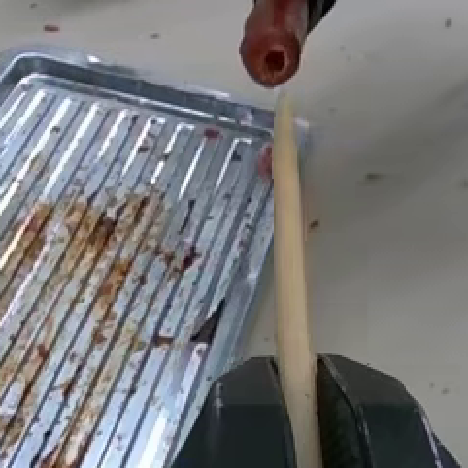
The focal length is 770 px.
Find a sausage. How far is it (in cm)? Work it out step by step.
Location: (270, 51)
Opposite edges: (251, 13), (308, 27)
Size in pixels = √((308 − 251)² + (27 − 13)²) = 59 px
Real size ≈ 1.5 cm
Distance from the camera = focal length × real size ÷ size in pixels = 770 × 1.5 ÷ 59 = 19.6 cm
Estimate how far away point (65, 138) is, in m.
0.318
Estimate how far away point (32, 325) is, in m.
0.256
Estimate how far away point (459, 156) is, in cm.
32.4
